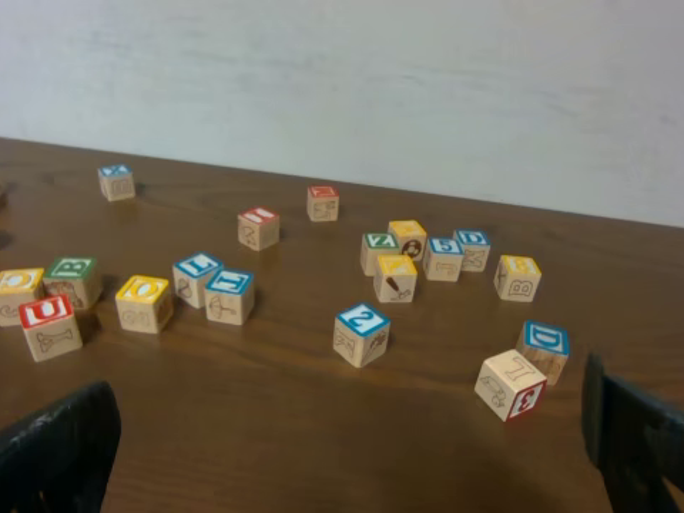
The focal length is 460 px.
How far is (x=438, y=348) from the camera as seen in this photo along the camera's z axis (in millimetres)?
362

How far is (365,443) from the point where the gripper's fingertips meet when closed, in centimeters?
20.5

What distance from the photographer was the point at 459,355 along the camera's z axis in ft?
1.168

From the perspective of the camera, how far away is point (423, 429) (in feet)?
0.967

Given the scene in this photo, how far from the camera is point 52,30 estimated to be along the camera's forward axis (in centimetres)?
56.7

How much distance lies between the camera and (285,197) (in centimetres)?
56.5

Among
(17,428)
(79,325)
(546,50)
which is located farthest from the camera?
(546,50)

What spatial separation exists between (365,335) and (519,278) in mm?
174

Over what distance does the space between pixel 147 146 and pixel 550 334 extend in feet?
1.793

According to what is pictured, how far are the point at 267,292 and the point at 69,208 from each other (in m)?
0.263

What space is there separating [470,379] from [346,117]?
35.6 cm

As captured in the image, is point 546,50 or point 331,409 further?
point 546,50

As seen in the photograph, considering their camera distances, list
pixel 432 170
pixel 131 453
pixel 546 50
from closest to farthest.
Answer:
pixel 131 453, pixel 546 50, pixel 432 170

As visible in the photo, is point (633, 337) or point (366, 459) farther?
point (633, 337)

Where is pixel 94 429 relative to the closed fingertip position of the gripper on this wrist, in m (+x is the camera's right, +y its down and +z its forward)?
(-0.047, -0.002, -0.009)

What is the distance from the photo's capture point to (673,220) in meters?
0.559

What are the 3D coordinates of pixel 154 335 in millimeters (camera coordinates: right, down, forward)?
(-141, 59, 348)

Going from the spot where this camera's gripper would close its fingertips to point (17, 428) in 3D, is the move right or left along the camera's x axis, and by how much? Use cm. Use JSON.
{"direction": "left", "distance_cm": 5.2}

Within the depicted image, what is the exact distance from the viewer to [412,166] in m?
0.580

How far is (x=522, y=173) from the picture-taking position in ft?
1.841

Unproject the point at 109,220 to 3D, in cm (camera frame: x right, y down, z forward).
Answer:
(-24.4, -3.8, 48.6)

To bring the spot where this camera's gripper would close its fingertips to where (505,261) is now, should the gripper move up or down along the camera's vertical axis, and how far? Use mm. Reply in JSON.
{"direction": "up", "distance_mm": 30}

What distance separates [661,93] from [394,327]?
40.0 centimetres

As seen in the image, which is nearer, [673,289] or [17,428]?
[17,428]

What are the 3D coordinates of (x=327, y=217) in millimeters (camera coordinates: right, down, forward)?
(-16, -44, 521)

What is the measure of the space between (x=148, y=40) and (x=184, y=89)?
6.6cm

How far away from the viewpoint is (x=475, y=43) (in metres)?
0.499
